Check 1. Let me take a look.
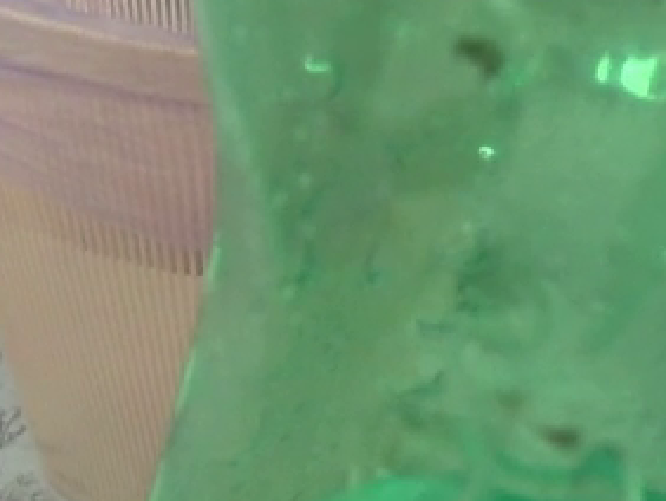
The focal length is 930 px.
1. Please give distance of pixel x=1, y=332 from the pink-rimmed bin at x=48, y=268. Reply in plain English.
3.0 inches
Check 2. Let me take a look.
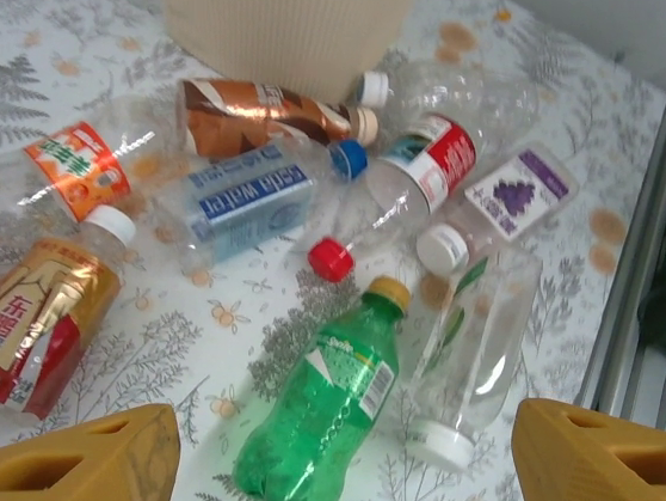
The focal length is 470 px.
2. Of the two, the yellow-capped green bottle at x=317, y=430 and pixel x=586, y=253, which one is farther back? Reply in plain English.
Pixel x=586, y=253 lies farther out.
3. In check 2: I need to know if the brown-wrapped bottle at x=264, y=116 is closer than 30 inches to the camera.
Yes
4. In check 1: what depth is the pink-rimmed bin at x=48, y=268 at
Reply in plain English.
Depth: 18.1 inches.
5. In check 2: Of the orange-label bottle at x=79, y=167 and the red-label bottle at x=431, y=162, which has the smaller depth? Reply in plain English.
That's the orange-label bottle.
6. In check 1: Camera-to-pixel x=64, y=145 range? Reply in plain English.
Depth: 16.2 inches.
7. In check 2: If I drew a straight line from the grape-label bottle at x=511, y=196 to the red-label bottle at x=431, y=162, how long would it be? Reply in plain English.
Best guess: 3.4 inches.
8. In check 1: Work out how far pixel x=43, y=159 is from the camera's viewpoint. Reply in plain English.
Maybe 16.6 inches.
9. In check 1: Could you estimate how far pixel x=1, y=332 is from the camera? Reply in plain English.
20.3 inches from the camera.
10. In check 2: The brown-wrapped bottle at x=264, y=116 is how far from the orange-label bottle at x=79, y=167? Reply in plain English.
5.2 inches
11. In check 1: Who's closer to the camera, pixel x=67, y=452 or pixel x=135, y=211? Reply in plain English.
Closer: pixel x=135, y=211
